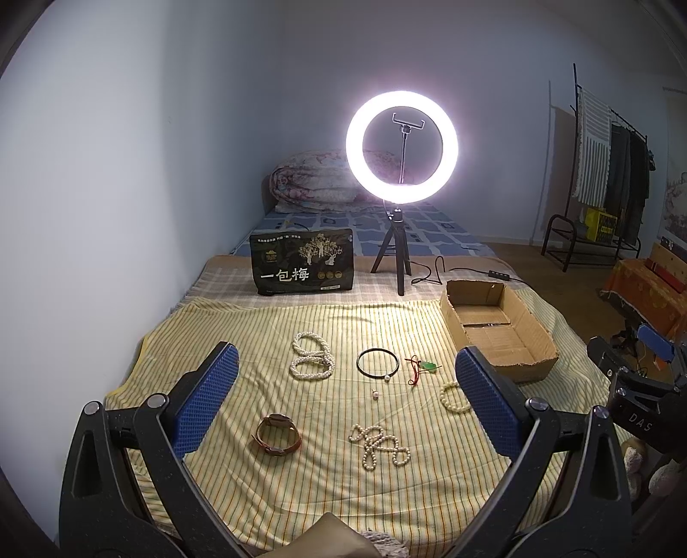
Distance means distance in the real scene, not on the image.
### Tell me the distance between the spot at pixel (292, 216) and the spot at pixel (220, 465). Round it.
118 centimetres

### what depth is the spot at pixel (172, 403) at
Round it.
6 centimetres

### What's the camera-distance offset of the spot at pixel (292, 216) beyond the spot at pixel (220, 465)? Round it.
105 centimetres

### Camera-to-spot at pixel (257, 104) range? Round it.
105 centimetres

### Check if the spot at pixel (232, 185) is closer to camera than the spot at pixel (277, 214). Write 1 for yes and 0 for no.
1

